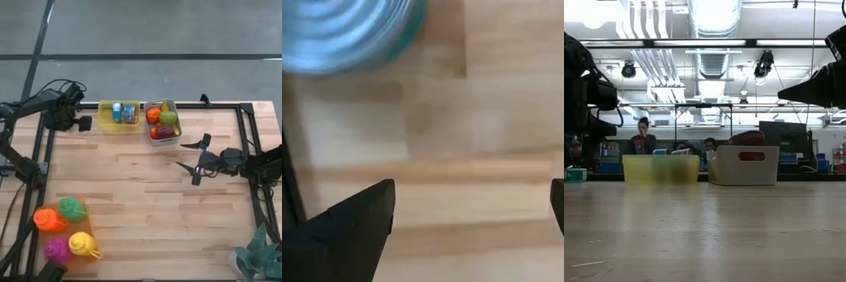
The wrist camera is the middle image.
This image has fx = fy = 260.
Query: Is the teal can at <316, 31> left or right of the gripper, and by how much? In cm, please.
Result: 6.0 to the left
